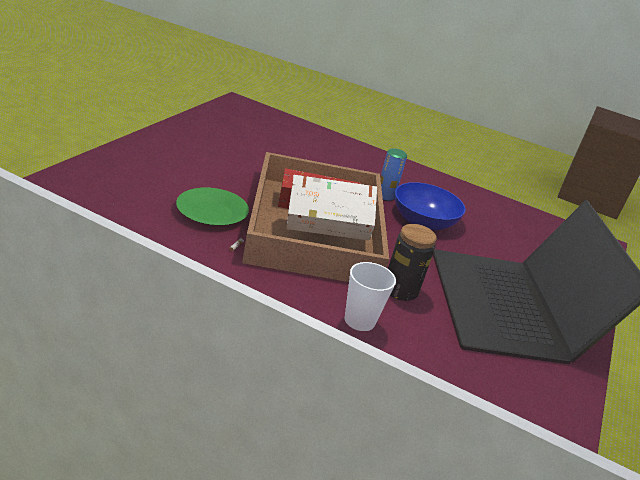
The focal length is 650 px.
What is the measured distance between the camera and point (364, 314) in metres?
1.233

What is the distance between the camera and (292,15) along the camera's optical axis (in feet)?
16.251

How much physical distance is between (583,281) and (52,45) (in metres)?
4.110

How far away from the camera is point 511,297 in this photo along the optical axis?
1.441 meters

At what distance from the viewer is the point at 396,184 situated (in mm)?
1713

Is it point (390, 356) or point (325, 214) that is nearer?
point (390, 356)

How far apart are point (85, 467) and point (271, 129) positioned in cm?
107.5

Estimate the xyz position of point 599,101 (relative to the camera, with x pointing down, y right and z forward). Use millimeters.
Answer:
(-933, 1883, 4385)

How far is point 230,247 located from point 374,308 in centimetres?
35.9

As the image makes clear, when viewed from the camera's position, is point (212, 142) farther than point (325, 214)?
Yes

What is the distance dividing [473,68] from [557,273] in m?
3.456

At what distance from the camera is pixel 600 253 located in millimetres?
1364

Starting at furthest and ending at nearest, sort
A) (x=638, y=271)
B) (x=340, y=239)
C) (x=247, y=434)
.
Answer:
1. (x=340, y=239)
2. (x=638, y=271)
3. (x=247, y=434)

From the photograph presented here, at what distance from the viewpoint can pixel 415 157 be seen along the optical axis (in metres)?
4.037

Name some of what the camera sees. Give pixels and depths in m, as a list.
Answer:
- cup (366,298): 1.207 m
- box (332,207): 1.412 m

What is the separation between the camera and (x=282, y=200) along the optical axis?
1.576 m

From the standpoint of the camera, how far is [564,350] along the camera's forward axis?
131.8 centimetres

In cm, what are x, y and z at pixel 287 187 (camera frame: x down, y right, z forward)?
(-12.5, -7.7, 154.7)
